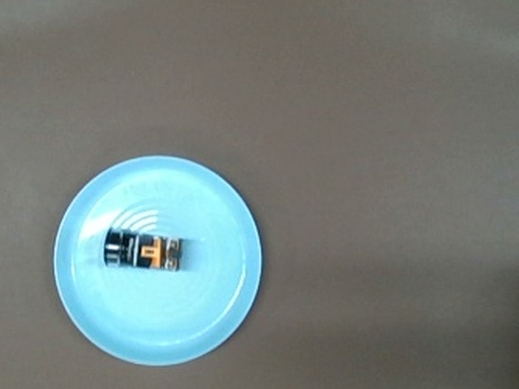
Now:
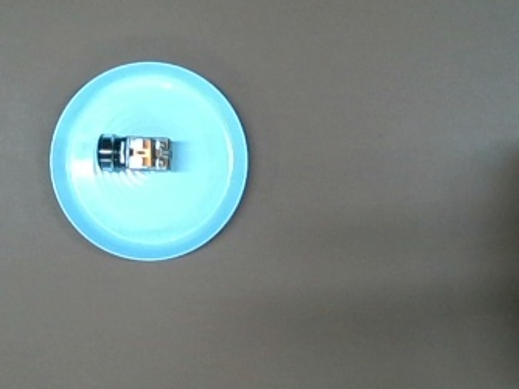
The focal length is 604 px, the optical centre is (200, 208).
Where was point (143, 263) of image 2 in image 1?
[148, 367]
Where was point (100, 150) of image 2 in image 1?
[107, 244]
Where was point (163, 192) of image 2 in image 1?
[171, 291]
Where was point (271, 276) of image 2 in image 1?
[278, 387]
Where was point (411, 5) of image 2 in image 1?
[438, 113]
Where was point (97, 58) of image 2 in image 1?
[111, 147]
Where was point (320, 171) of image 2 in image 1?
[337, 280]
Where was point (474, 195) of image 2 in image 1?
[498, 315]
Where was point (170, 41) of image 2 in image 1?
[188, 134]
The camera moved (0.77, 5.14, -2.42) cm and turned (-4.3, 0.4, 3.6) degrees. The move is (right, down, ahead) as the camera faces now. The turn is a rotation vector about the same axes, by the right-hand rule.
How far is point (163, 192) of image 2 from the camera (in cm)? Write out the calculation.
In image 1: (171, 291)
Lens distortion: small
Corrected for the turn = (171, 291) rotated by (4.3, -0.4, -3.6) degrees = (171, 247)
Parallax in y = 247 − 192 = 55 px
Pixels from centre = 247 − 208 = 39 px
Depth = (focal length × move down − pixels from centre × move ahead) / parallax = (604 × 5.14 − 39 × (-2.42)) / 55 = (3104.56 − (-94.38)) / 55 = 3198.94 / 55 = 58.2 cm
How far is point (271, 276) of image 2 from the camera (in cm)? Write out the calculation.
In image 1: (278, 387)
Lens distortion: small
Corrected for the turn = (278, 387) rotated by (4.3, -0.4, -3.6) degrees = (282, 334)
Parallax in y = 334 − 276 = 58 px
Pixels from centre = 334 − 208 = 126 px
Depth = (focal length × move down − pixels from centre × move ahead) / parallax = (604 × 5.14 − 126 × (-2.42)) / 58 = (3104.56 − (-304.92)) / 58 = 3409.48 / 58 = 58.8 cm
